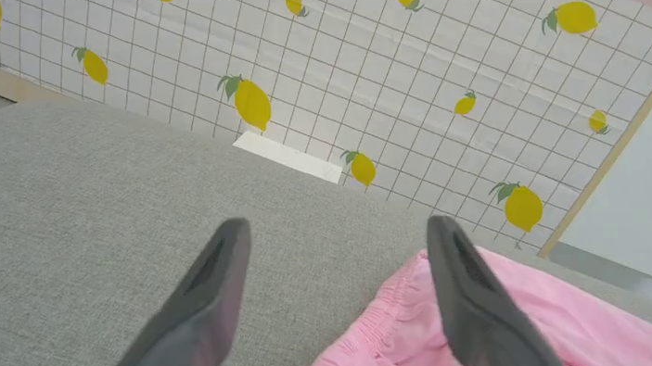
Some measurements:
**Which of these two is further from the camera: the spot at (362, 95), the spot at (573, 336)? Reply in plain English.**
When the spot at (362, 95) and the spot at (573, 336) are compared by camera distance, the farther is the spot at (362, 95).

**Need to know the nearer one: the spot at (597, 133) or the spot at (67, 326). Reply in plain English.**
Measured from the camera, the closer of the spot at (597, 133) and the spot at (67, 326) is the spot at (67, 326).

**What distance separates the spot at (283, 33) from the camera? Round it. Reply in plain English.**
Looking through the camera, the spot at (283, 33) is about 34 inches away.

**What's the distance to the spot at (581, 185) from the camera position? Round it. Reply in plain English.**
The scene depth at the spot at (581, 185) is 35 inches.

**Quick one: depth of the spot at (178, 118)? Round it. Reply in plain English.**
The spot at (178, 118) is at a depth of 39 inches.

